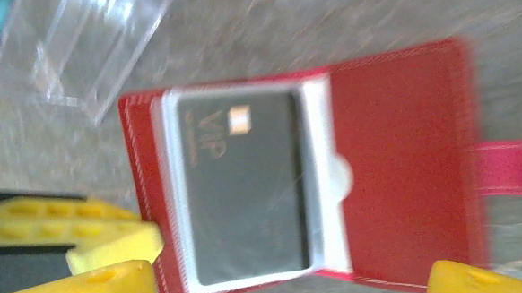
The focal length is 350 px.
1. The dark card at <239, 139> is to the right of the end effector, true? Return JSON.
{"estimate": false}
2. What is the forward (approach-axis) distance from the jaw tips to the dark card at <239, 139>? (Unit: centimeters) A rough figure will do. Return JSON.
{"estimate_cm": 7}
